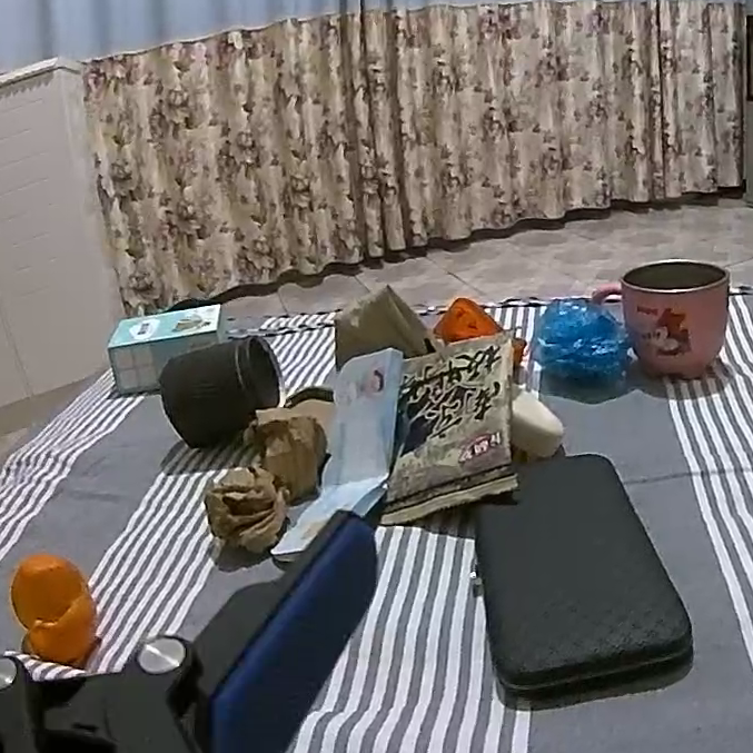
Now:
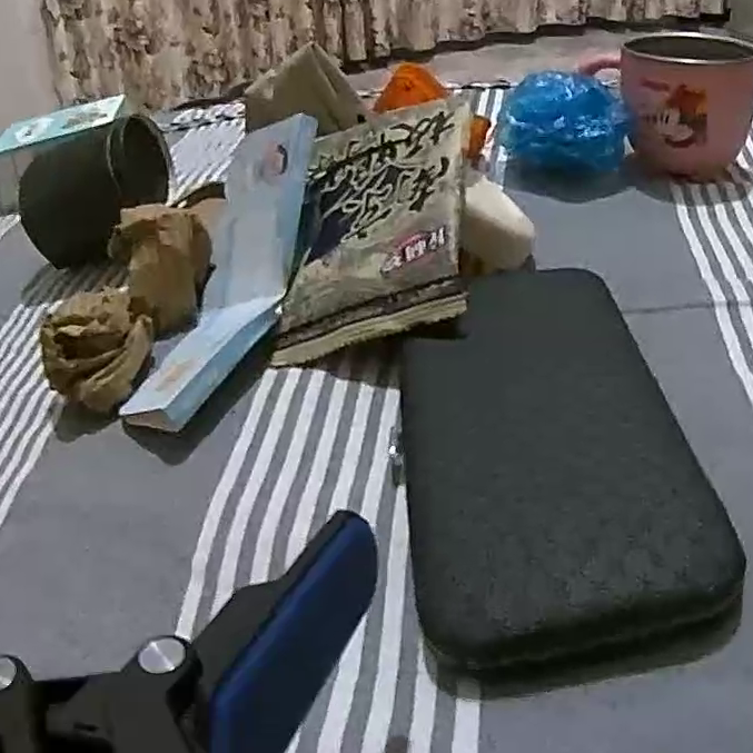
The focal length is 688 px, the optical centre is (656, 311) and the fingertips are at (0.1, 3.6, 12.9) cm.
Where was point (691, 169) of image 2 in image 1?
[680, 371]
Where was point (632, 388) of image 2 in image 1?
[626, 532]
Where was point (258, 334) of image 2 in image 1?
[372, 503]
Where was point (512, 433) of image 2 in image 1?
[549, 560]
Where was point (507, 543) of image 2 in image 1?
[545, 621]
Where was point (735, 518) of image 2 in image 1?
[693, 609]
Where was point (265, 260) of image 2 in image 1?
[371, 452]
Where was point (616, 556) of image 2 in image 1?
[611, 625]
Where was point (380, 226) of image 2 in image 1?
[454, 430]
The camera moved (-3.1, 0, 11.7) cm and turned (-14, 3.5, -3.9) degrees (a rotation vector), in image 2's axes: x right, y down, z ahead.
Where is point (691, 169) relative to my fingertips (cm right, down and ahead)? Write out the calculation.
Same point in image 1: (680, 371)
Lens distortion: small
With the camera's turn undone = (680, 371) rotated by (14, -3.5, 3.9) degrees = (639, 202)
Shift in x = 639 − 691 = -52 px
Pixels from centre = 639 − 656 = -17 px
Depth = (focal length × move right − pixels from centre × move ahead) / shift = (688 × (-3.1) − (-17) × 11.7) / (-52) = (-2132.8 − (-198.9)) / (-52) = -1933.9 / (-52) = 37.2 cm
Right of the camera = (x − centre x) × depth / focal length = (691 − 656) × 37.2 / 688 = 1.9 cm
Down from the camera = (y − centre y) × depth / focal length = (169 − 311) × 37.2 / 688 = -7.7 cm
Offset = (right, down, depth) − fingertips = (1.9, -7.7, 37.2) − (0.1, 3.6, 12.9) = (1.8, -11.3, 24.3) cm
Between the fingers? no
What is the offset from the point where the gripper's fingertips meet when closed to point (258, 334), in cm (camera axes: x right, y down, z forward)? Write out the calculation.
Same point in image 1: (372, 503)
Lens distortion: too large to triangulate
Depth by eye ≈ 22.4 cm
Right of the camera ≈ -14.7 cm
Down from the camera ≈ 0.9 cm
Offset = (right, down, depth) − fingertips = (-14.7, 0.9, 22.4) − (0.1, 3.6, 12.9) = (-14.8, -2.7, 9.5) cm
Between the fingers? no
